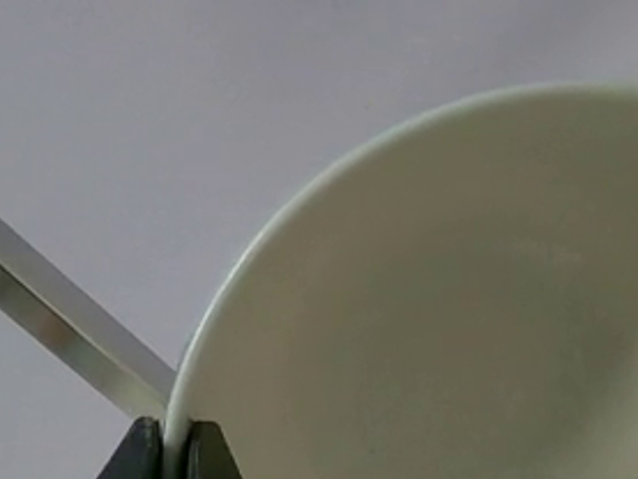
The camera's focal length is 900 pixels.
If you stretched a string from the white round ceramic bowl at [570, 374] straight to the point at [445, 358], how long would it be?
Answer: 1.0 inches
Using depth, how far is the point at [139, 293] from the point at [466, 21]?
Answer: 6.4 inches
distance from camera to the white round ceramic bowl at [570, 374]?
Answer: 6.9 inches
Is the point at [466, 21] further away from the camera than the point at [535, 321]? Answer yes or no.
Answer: Yes
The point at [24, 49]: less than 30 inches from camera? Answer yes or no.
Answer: Yes
